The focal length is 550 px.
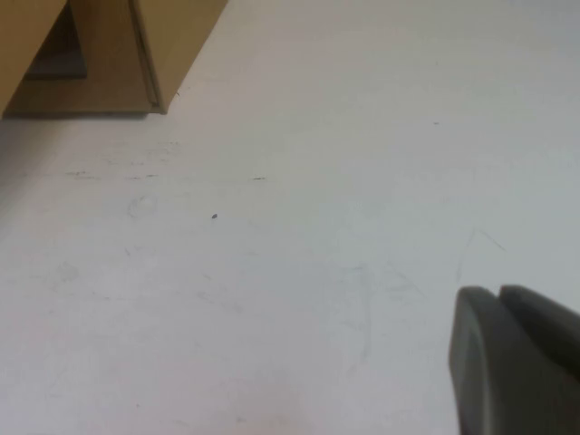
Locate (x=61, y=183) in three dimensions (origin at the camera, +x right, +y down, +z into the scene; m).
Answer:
(-0.152, -0.028, 0.378)

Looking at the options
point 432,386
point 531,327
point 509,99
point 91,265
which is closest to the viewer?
point 531,327

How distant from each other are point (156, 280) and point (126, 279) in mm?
17

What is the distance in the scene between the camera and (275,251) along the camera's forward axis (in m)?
0.31

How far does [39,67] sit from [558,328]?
0.42m

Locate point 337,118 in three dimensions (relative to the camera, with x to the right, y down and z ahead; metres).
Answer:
(0.042, -0.081, 0.418)

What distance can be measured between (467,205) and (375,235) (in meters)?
0.06

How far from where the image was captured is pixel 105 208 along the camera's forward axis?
0.35m

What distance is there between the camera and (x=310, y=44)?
0.52 metres

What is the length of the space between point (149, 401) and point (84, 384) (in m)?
0.03

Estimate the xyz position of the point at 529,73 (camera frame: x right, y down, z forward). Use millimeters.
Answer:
(200, -122, 448)

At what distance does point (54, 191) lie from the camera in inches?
14.61

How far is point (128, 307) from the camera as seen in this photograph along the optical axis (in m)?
0.29

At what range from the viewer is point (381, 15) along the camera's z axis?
0.56 metres

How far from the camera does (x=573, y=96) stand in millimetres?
418

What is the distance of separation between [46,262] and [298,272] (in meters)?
0.15

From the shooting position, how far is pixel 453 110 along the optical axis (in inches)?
16.32

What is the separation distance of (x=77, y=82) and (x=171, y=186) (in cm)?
12.9

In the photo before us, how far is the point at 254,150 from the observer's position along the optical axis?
0.39m

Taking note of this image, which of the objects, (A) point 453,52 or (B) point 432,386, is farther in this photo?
(A) point 453,52

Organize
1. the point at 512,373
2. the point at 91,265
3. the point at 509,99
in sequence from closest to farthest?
the point at 512,373 < the point at 91,265 < the point at 509,99

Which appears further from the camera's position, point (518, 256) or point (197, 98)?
point (197, 98)

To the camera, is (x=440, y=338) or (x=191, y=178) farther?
(x=191, y=178)
